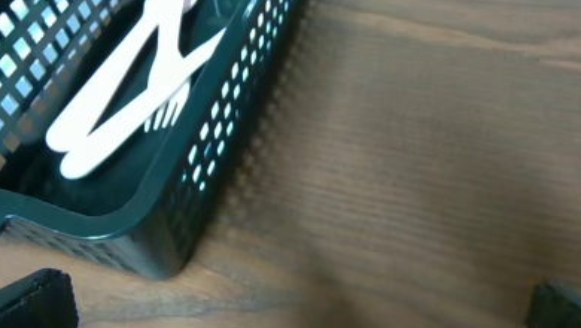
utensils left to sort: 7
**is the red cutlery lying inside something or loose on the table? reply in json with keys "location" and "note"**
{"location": "inside a container", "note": "the cutlery is white, not red"}

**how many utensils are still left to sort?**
7 utensils

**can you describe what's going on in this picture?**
a dark plastic basket with holes in its sides sits on a brown wood-grain table, holding some white utensils, including a fork. the rest of the table in view is mostly bare, and dark gripper tips poke in at the bottom corners.

**How far is the surface at <161, 97> from me, looking through this camera, in inches? Round it.**
It's about 11 inches away.

**Could you work out the distance between the surface at <508, 237> and the surface at <113, 72>, in inches? Round it.**
It comes to 9 inches.

**I'm trying to figure out if the surface at <113, 72> or the surface at <508, 237> is closer to the camera. Which?**
The surface at <508, 237> is the nearer one.

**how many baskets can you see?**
just one

**What distance is the forks at pixel <166, 58> from the camera at, in inches? Round it.**
11 inches or so.

